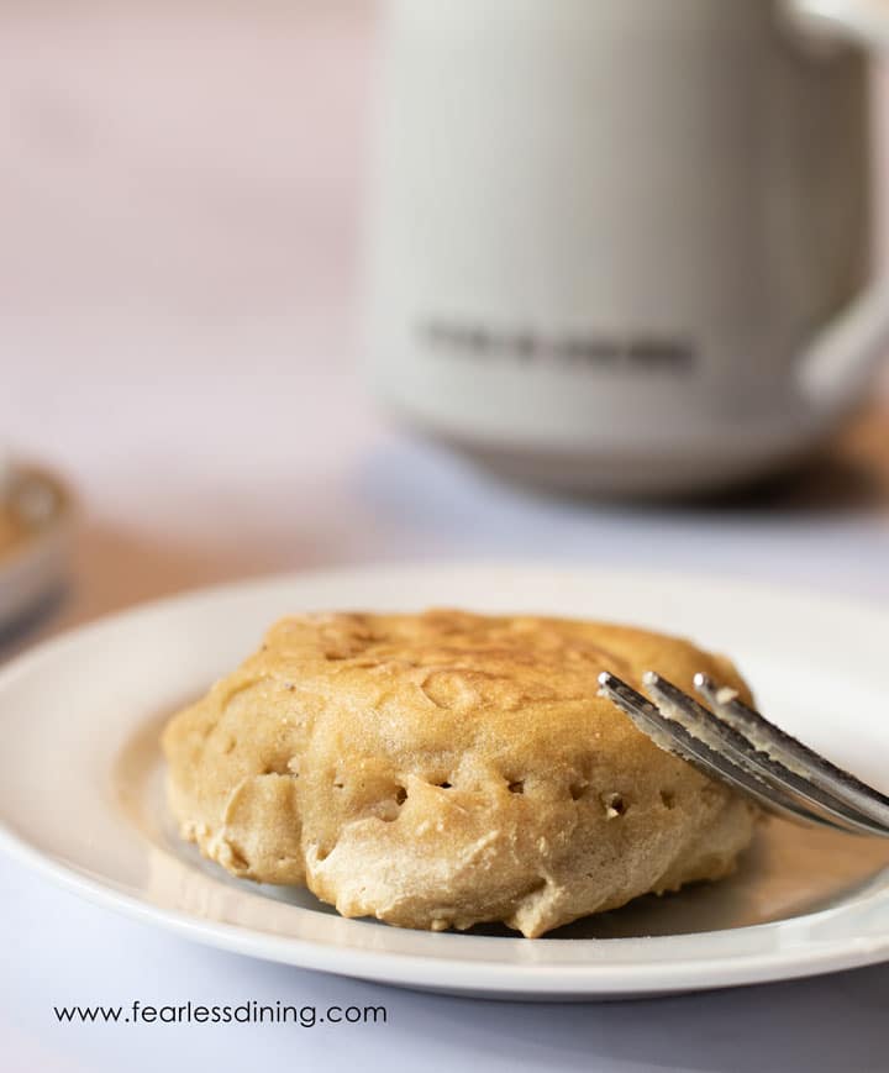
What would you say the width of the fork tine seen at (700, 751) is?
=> 0.004 m
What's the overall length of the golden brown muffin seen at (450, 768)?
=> 0.086 m
